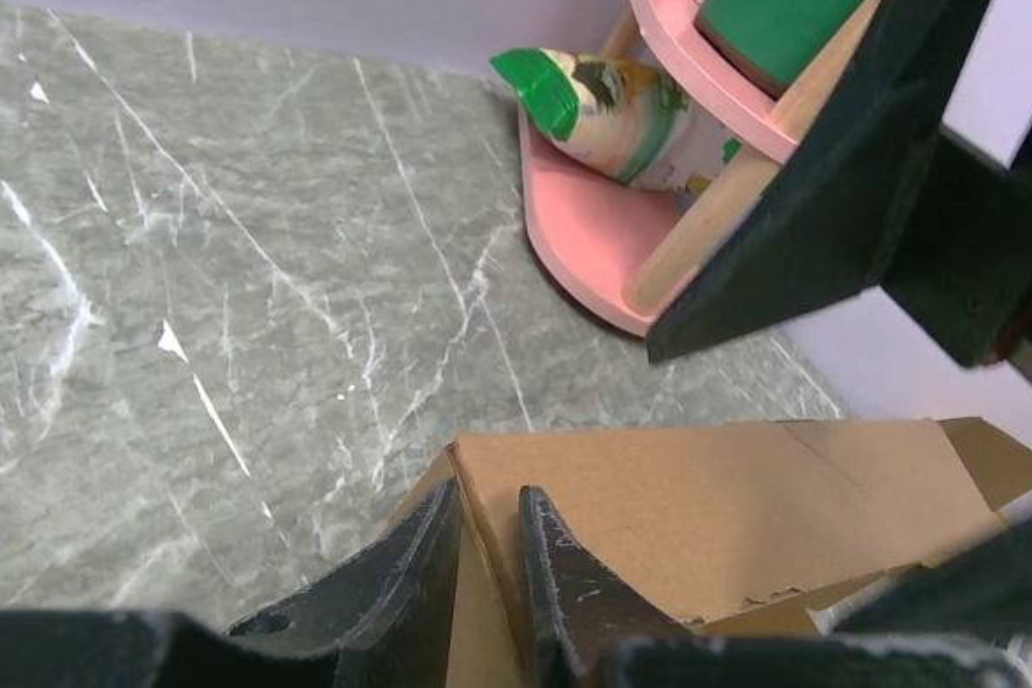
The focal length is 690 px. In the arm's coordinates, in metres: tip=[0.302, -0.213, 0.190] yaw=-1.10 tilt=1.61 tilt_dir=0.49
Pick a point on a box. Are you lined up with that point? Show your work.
Box: pixel (746, 526)
Going straight down, the gripper lands at: (487, 499)
Offset right in the image ≈ 0.078 m
Offset up in the image ≈ 0.017 m, after correcting for the viewing angle (in raw pixels, the point is below the landing spot)
Image right, in the arm's axes = (cos(yaw), sin(yaw)) = (cos(-1.10), sin(-1.10)) = (0.454, -0.891)
Image up, in the arm's axes = (-sin(yaw), cos(yaw)) = (0.891, 0.454)
Move = offset right * image right + offset up * image up = 0.078 * (0.454, -0.891) + 0.017 * (0.891, 0.454) = (0.051, -0.062) m
Goal = tip + move = (0.302, -0.213) + (0.051, -0.062) = (0.353, -0.275) m
Distance to move = sqrt(0.051^2 + (-0.062)^2) = 0.080 m
Lined up (within 0.02 m)? 0.080 >= 0.02, so no
